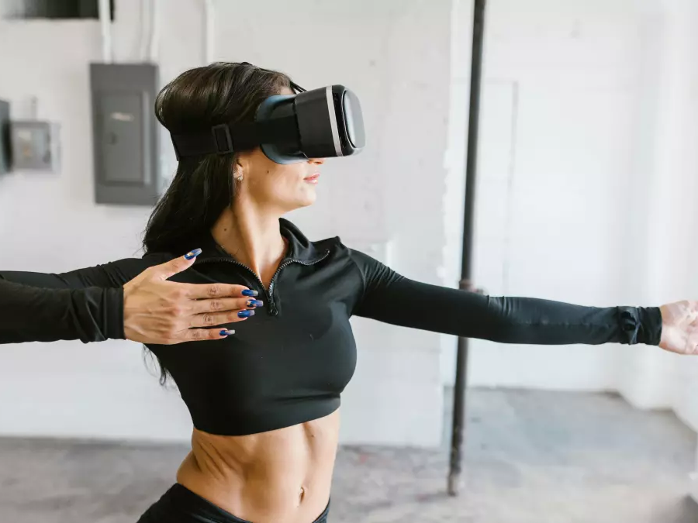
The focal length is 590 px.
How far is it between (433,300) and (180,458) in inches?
68.3

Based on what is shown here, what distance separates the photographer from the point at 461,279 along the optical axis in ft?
7.56

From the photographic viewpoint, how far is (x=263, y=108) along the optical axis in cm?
109

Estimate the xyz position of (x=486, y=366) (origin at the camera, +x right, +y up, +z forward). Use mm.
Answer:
(820, -623, 3488)

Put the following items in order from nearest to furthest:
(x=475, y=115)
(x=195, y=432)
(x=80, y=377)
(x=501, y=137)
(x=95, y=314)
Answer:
1. (x=95, y=314)
2. (x=195, y=432)
3. (x=475, y=115)
4. (x=80, y=377)
5. (x=501, y=137)

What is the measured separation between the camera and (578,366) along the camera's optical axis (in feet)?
11.3

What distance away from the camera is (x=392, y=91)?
245cm

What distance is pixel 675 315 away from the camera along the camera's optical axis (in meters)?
1.30

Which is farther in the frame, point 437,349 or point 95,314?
point 437,349

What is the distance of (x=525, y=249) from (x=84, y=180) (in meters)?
2.32

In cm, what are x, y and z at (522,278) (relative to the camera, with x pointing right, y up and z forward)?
(100, -10, 338)

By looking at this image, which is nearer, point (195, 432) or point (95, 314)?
point (95, 314)

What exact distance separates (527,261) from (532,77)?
1018 mm

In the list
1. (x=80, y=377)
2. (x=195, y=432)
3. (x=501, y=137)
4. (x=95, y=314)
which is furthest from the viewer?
(x=501, y=137)

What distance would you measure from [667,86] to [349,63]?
1767mm

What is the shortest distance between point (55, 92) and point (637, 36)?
9.45 ft

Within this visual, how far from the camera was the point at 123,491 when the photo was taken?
2.31m

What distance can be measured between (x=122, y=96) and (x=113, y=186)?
372 mm

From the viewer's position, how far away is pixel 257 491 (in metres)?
1.16

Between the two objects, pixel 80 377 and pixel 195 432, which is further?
pixel 80 377

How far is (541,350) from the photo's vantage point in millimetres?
3453

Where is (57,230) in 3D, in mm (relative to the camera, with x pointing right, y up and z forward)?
(-1278, 136, 2592)

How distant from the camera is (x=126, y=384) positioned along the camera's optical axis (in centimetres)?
267
